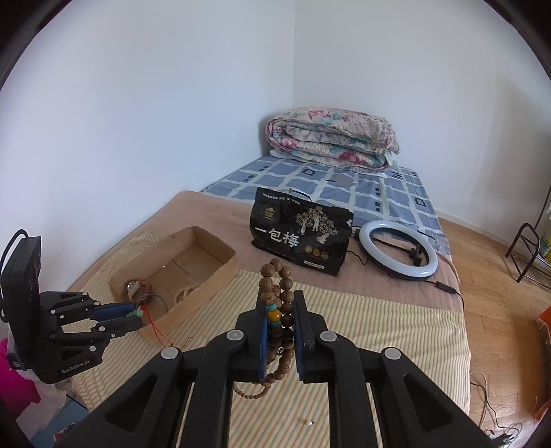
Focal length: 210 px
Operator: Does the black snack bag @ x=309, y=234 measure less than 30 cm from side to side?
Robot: Yes.
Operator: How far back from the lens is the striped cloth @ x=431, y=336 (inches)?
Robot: 12.4
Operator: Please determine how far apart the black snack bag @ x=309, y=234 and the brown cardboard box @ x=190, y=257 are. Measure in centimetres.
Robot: 28.9
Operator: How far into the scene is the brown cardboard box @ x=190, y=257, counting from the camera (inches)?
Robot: 19.2
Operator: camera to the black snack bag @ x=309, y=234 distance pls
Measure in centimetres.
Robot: 46.5
